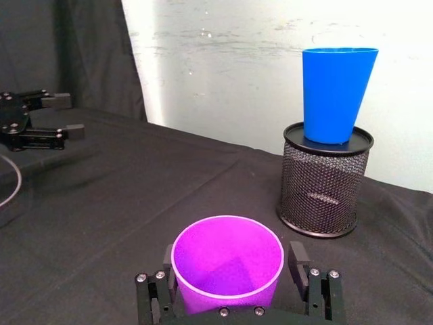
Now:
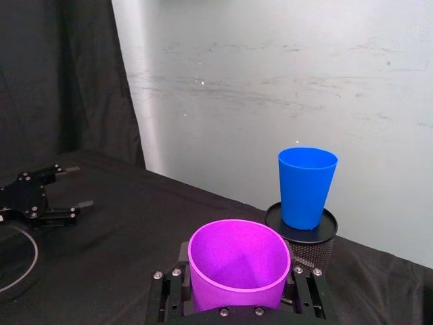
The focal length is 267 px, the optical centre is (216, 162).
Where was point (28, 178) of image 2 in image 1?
[9, 98]
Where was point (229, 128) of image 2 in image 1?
[237, 84]
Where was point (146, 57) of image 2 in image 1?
[149, 11]
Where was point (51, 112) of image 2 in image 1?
[48, 65]
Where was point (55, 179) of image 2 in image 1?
[42, 104]
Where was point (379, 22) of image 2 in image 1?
out of view
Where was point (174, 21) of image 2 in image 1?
out of view
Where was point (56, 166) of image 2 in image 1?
[43, 91]
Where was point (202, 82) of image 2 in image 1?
[209, 35]
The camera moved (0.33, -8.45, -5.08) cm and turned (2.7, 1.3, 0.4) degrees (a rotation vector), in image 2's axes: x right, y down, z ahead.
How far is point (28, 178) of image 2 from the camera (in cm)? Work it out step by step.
In image 1: (9, 98)
Lens distortion: small
Corrected for the turn = (9, 98) rotated by (-2.7, -1.3, -0.4) degrees = (1, 112)
Shift in y = 112 − 178 = -66 px
Pixels from centre = 112 − 162 = -50 px
Depth = (focal length × move down − pixels from centre × move ahead) / shift = (267 × (-8.45) − (-50) × (-5.08)) / (-66) = (-2256.15 − 254) / (-66) = -2510.15 / (-66) = 38.0 cm
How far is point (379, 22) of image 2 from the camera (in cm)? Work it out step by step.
In image 1: out of view, so can't triangulate
Depth by eye ≈ 54.1 cm
